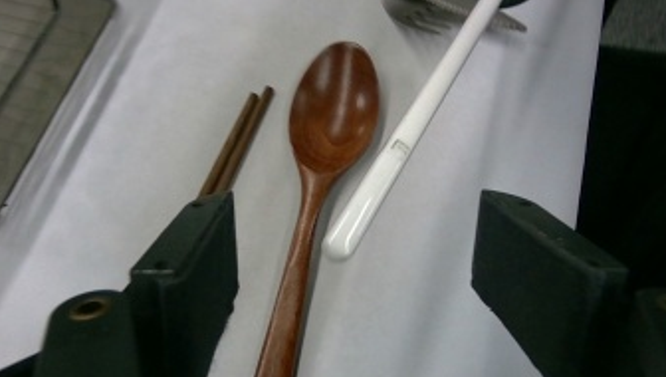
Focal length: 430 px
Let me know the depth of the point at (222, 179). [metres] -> 0.202 m.
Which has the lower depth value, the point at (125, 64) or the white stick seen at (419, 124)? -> The white stick seen at (419, 124).
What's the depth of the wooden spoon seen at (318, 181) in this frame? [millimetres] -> 191 mm.
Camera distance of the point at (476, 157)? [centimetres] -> 20.2 cm.
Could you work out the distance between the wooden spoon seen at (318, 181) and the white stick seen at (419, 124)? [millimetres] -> 73 mm.
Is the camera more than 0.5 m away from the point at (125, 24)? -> No.
